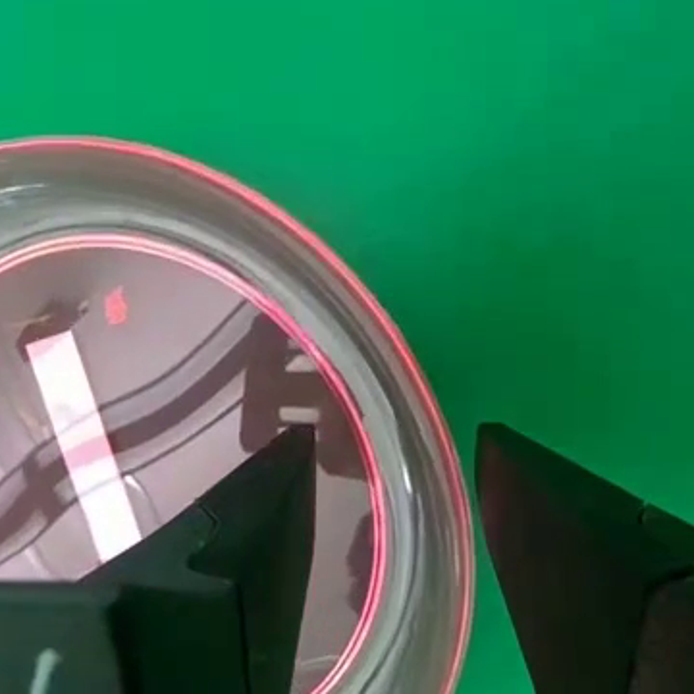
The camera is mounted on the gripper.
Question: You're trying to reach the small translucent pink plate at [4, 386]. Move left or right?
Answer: left

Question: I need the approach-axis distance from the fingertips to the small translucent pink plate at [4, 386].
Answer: ~1.5 in

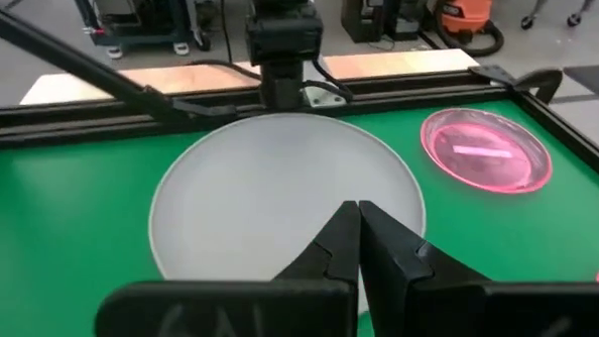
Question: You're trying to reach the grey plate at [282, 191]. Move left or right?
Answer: left

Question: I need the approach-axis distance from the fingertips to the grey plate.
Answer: ~8.5 in

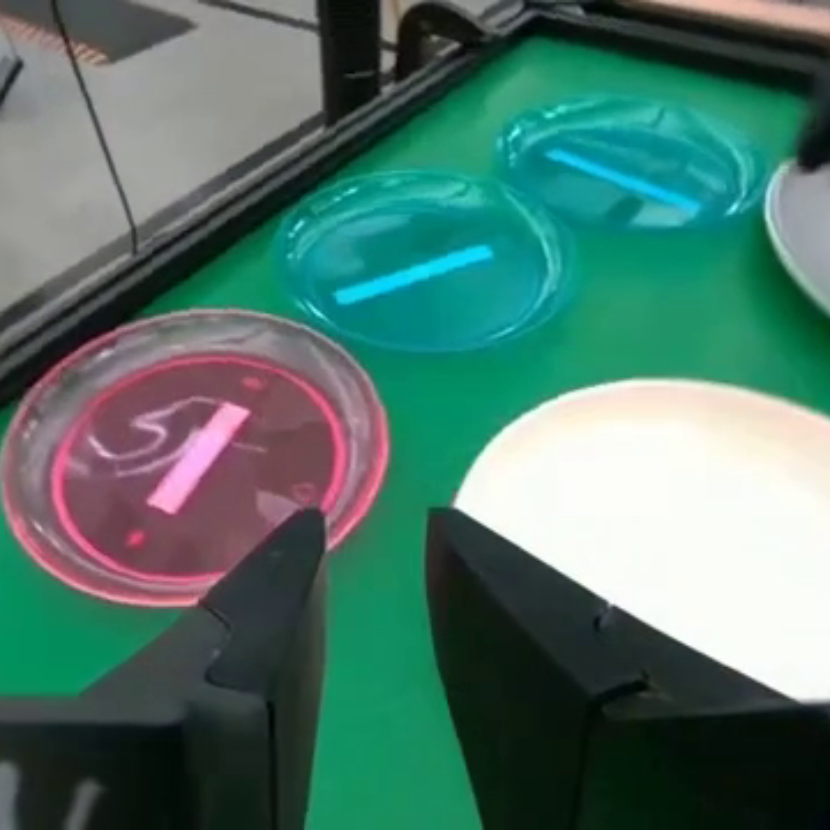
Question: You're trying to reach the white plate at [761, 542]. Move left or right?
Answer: right

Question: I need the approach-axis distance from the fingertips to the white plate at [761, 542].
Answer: ~5.8 in

